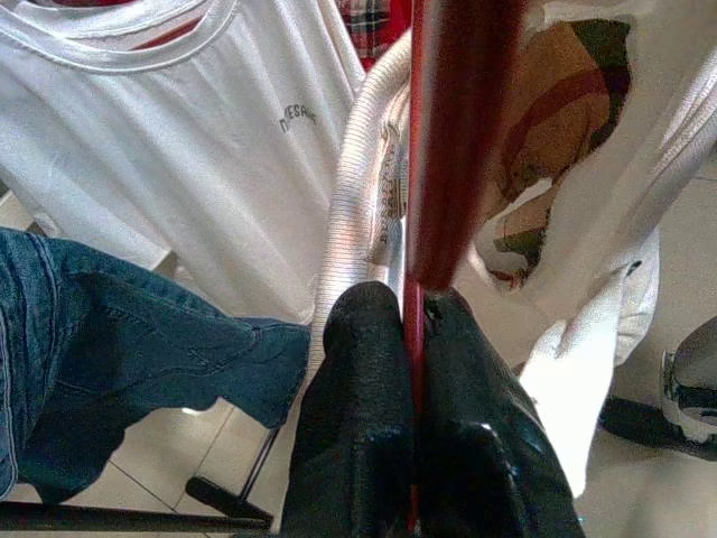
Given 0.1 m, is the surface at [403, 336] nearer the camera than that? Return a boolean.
true
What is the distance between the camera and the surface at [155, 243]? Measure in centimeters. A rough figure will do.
I'd estimate 56 cm.
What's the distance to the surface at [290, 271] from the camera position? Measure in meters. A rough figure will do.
0.70 m.
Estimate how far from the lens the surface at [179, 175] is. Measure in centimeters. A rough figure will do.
Depth: 51 cm.
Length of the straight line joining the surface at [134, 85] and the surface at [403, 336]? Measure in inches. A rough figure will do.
They're about 18 in apart.
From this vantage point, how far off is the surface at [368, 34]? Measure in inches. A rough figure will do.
About 24 in.
